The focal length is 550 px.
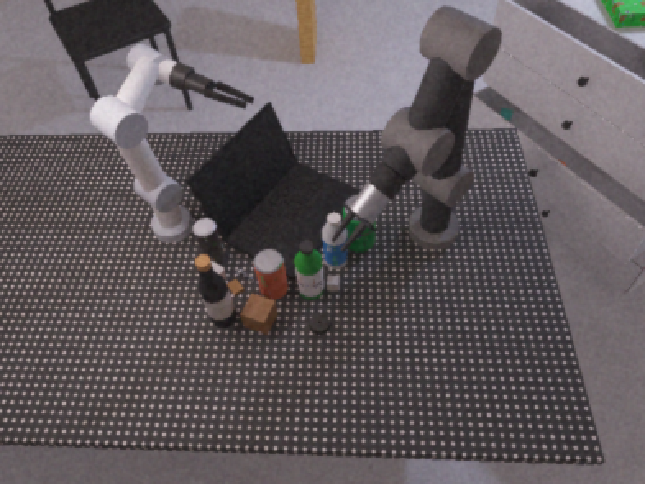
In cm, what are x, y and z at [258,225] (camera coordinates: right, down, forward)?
(-16.7, -4.4, 140.8)

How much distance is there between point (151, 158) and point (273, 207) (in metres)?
0.357

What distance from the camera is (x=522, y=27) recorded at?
1626 mm

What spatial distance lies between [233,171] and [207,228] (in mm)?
187

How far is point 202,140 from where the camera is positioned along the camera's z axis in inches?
64.10

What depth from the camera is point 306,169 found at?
1.520 m

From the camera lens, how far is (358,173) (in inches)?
59.82

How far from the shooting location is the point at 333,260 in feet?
4.269

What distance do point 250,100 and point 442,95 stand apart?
0.633 m

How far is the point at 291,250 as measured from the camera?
1.359 metres

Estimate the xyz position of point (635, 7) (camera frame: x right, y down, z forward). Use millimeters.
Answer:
(853, -642, 1492)

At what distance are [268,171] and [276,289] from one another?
36.3 centimetres

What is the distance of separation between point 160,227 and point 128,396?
1.415ft

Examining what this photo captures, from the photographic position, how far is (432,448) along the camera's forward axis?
107.8cm

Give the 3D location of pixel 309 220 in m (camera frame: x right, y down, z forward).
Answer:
(-0.036, -0.057, 1.412)

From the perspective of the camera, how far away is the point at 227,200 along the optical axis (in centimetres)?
136.4

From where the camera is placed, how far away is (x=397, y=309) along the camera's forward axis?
1.262 meters
